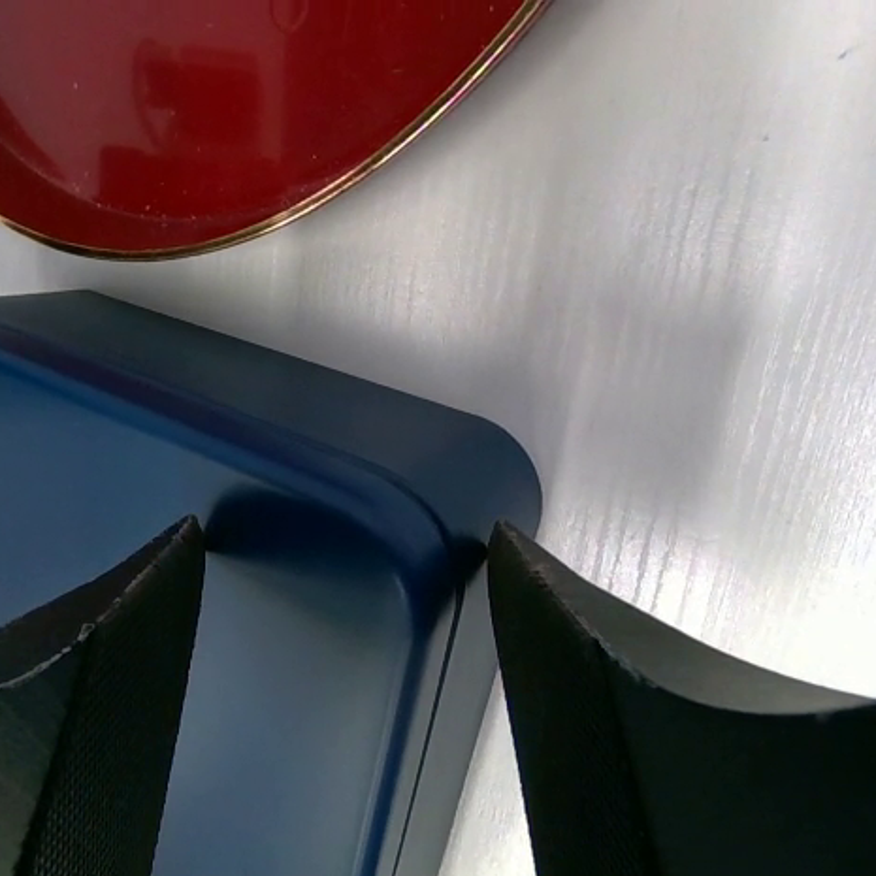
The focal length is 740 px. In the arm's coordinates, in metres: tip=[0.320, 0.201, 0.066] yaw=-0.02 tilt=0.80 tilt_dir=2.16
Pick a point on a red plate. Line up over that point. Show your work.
Red plate: pixel (115, 127)
Spot straight below the gripper: (345, 540)
Error right in the image ~ -0.107 m
Error up in the image ~ 0.094 m
Image right, in the arm's axes = (cos(yaw), sin(yaw)) = (cos(-0.02), sin(-0.02)) = (1.000, -0.020)
Image up, in the arm's axes = (-sin(yaw), cos(yaw)) = (0.020, 1.000)
Move = error right * image right + error up * image up = -0.107 * (1.000, -0.020) + 0.094 * (0.020, 1.000) = (-0.105, 0.096) m
Target = tip + move = (0.320, 0.201) + (-0.105, 0.096) = (0.215, 0.297) m
Length of the move = sqrt((-0.105)**2 + 0.096**2) = 0.142 m
Lined up before the move (within 0.02 m)? 0.142 >= 0.02, so no
